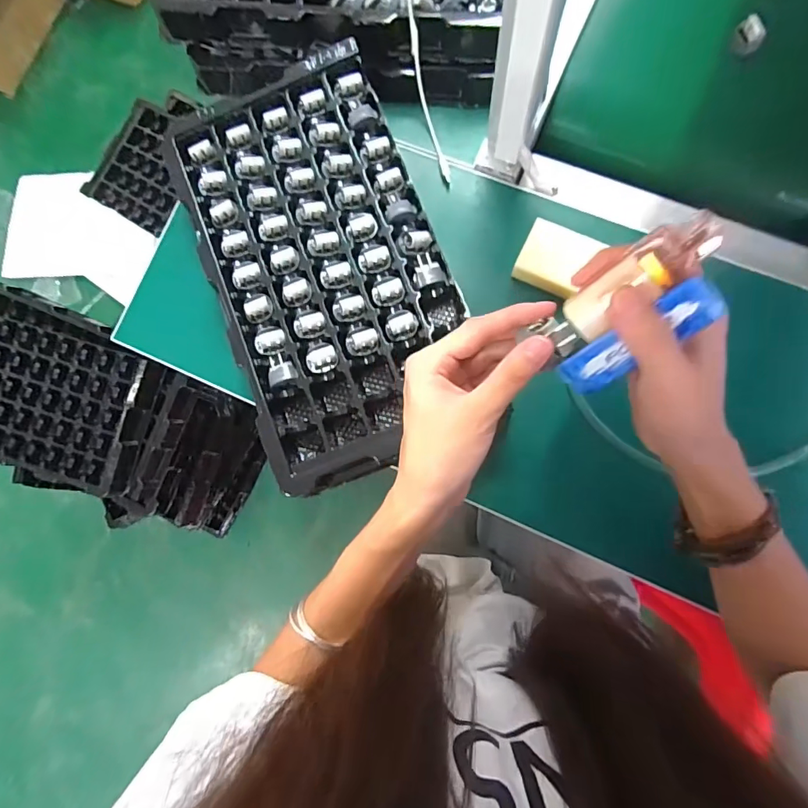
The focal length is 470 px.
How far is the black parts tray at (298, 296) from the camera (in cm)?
41.4
